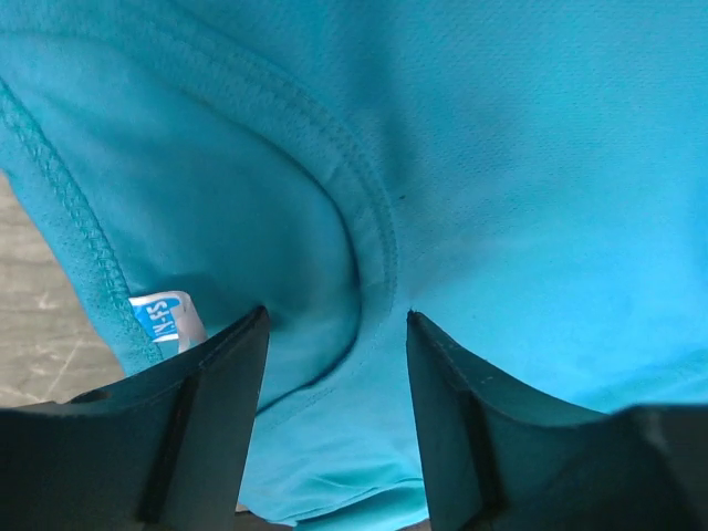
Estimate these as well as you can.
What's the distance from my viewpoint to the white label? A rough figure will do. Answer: 13 centimeters
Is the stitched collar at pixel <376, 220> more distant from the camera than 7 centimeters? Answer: Yes
